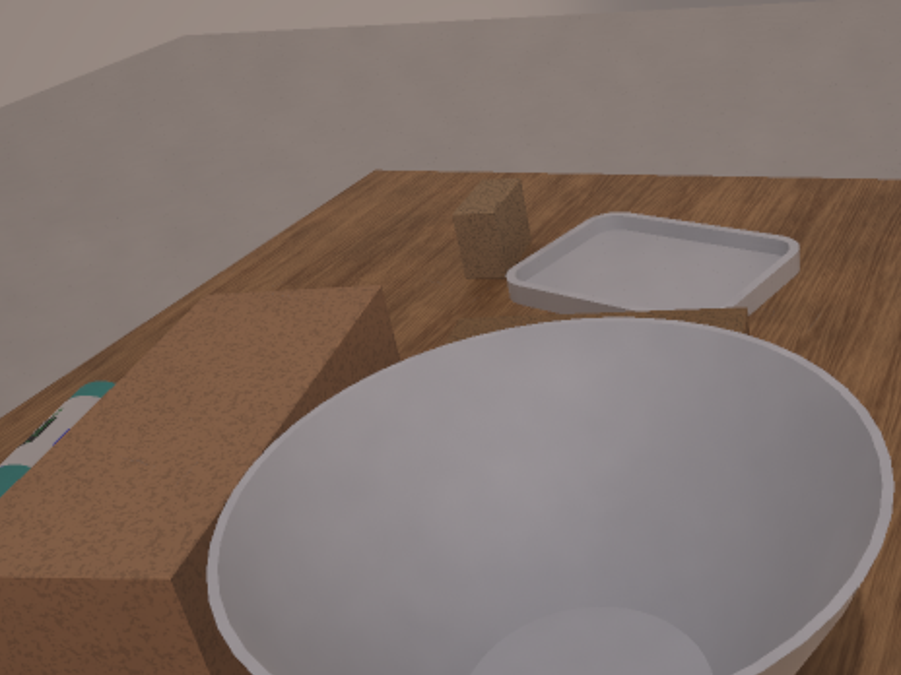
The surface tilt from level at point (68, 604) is 90°.
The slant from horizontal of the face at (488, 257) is 90°.
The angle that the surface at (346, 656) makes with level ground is 59°.
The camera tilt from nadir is 63°.
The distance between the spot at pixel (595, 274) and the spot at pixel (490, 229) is 8 centimeters.
